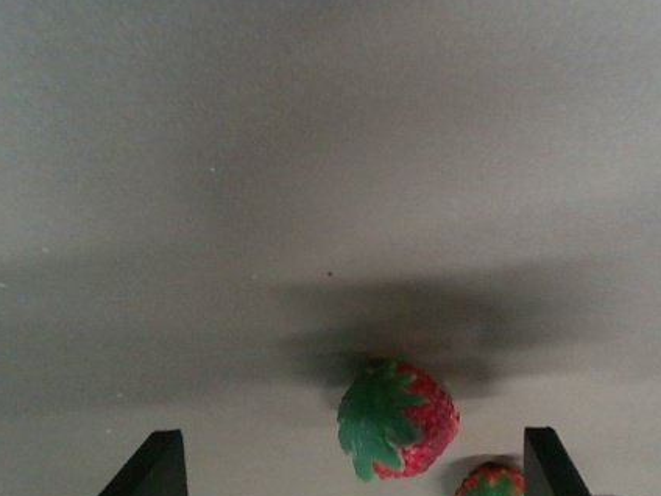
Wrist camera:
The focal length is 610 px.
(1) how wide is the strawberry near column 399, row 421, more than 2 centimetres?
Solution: yes
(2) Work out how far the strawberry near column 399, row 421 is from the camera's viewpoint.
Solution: 15.7 centimetres
